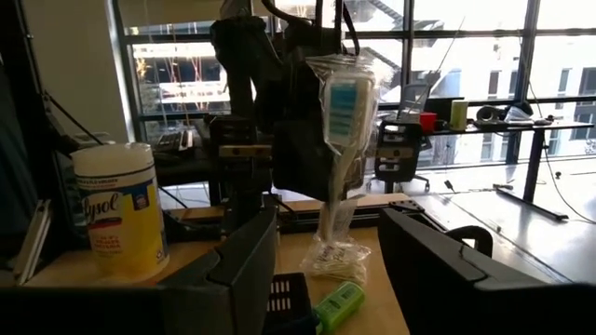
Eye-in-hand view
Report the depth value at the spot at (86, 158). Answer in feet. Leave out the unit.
1.4
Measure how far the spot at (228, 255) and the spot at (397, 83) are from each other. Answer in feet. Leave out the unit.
12.3
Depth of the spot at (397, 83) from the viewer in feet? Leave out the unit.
11.5
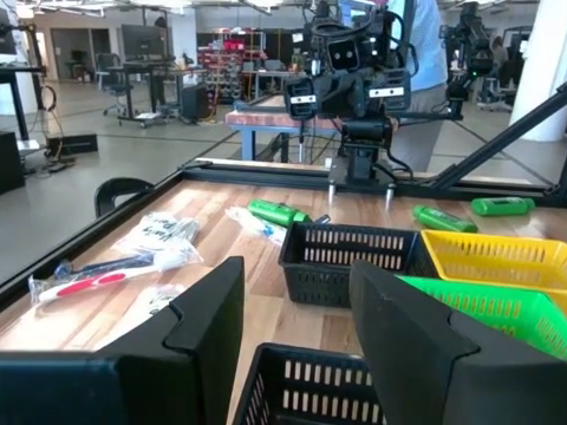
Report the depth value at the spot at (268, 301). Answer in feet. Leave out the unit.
1.3
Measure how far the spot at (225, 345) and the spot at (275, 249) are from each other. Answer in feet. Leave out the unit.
1.4
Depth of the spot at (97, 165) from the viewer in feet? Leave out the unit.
11.5
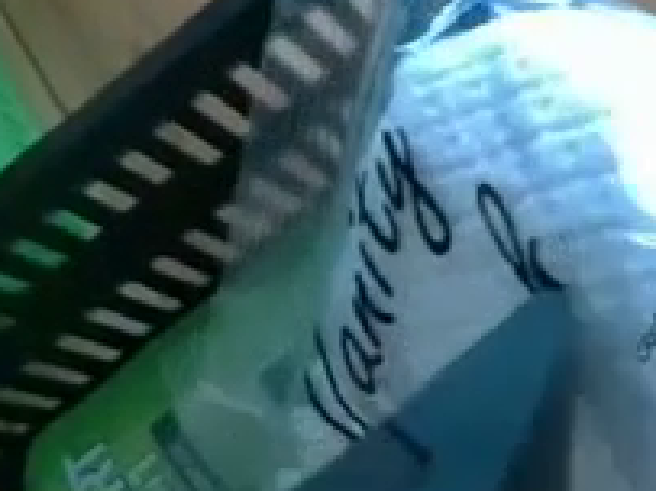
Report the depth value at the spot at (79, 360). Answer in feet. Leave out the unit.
0.6
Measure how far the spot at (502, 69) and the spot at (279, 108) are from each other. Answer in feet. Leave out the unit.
0.2
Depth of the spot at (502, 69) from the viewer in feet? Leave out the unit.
0.3
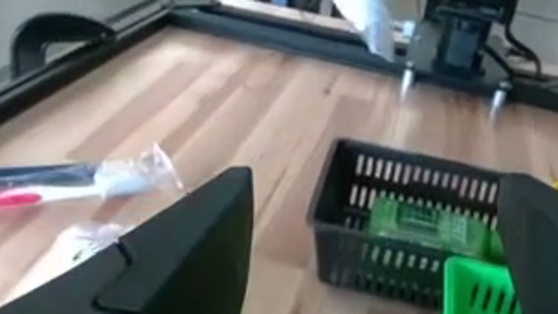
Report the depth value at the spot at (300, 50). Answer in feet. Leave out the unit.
2.4
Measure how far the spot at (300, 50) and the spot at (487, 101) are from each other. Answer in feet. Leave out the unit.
0.8
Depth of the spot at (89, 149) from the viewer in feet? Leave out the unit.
1.6
